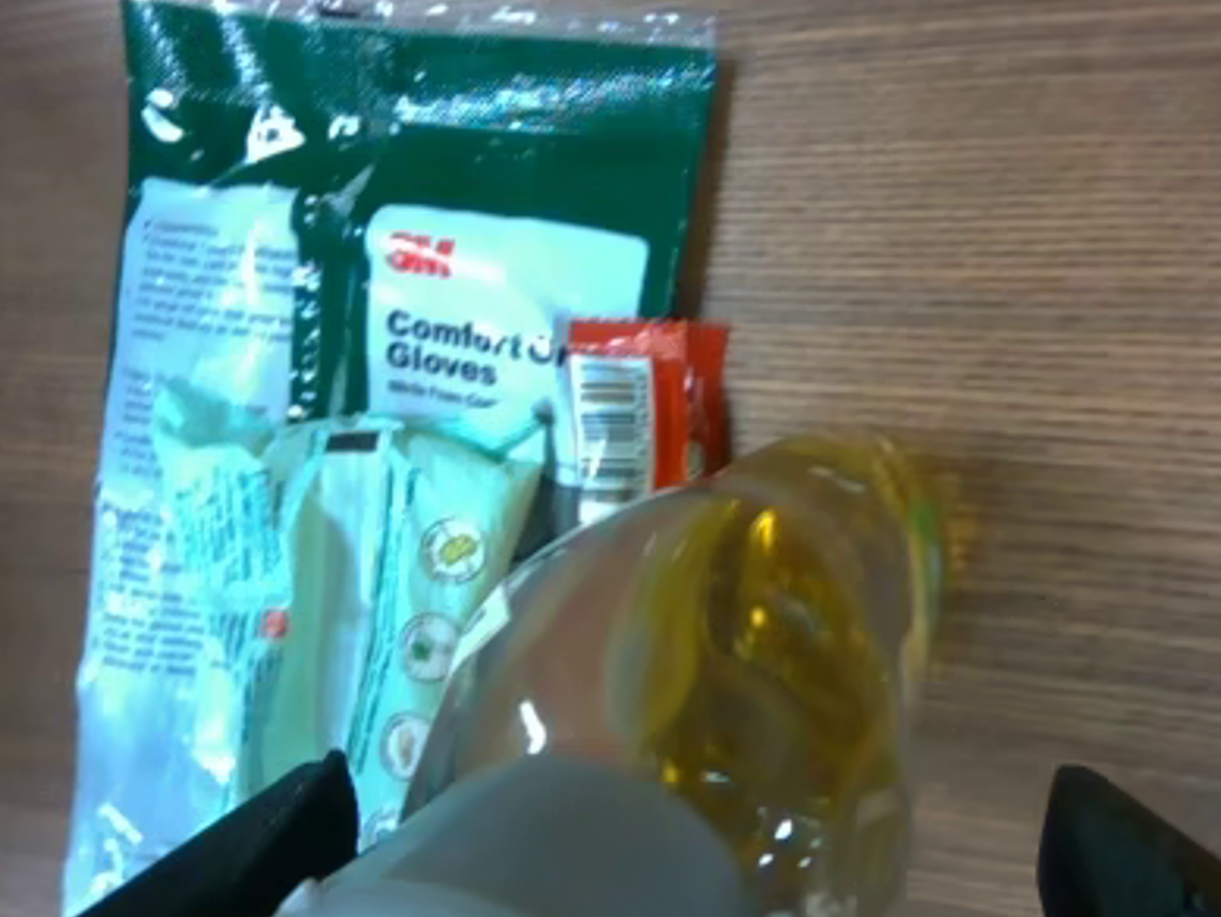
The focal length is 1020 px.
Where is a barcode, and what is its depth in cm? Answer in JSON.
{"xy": [613, 381], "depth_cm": 20.1}
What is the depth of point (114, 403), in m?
0.240
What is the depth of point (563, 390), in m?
0.206
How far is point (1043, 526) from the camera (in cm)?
19.8
